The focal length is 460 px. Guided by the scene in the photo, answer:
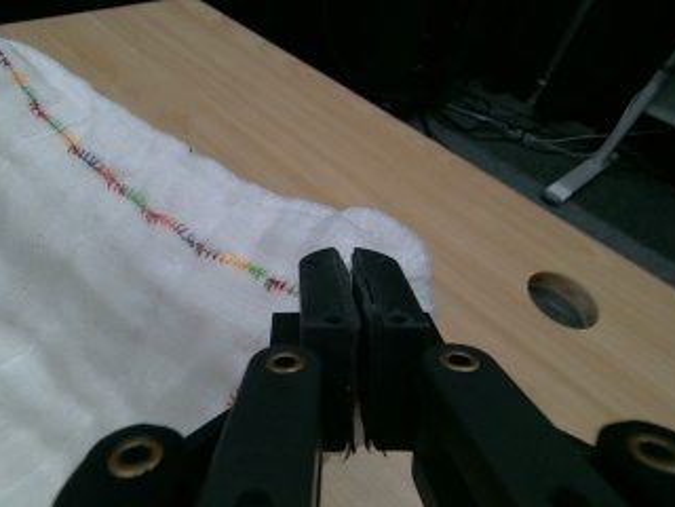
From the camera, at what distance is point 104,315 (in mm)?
167

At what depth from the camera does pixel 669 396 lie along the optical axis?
28.8 centimetres

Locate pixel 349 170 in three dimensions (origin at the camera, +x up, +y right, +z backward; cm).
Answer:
(6.9, 0.9, -38.2)

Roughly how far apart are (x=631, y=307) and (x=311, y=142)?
0.27 meters

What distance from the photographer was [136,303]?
162mm

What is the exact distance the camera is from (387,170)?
392 millimetres

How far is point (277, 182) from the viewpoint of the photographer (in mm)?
352

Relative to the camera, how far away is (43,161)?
0.18 meters

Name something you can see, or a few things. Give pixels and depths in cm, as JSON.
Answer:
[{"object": "cloth", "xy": [51, 294], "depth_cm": 17.3}]

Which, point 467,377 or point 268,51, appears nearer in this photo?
point 467,377

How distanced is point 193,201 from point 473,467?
14.6 cm

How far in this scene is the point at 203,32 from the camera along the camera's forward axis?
0.51 meters

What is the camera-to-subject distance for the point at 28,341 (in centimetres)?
17.8

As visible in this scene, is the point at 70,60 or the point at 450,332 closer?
the point at 450,332

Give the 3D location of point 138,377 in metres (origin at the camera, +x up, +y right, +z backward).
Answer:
(-0.046, -0.074, -0.166)

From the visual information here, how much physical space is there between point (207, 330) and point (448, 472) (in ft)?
0.35

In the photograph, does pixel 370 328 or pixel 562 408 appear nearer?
pixel 370 328

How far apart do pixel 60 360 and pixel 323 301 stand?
0.477 ft
